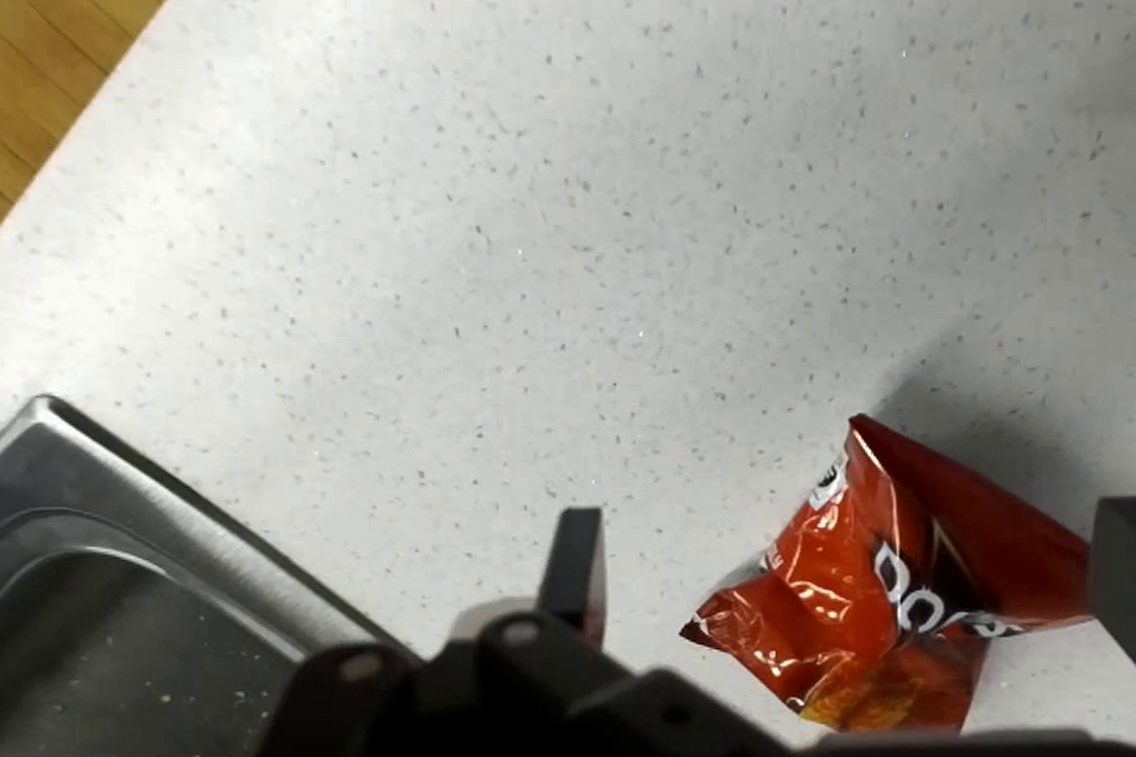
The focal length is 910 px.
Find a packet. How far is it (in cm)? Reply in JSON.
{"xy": [914, 568], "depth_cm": 29.6}
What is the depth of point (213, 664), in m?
0.541
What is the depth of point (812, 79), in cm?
28.7
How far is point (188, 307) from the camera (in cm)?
32.2
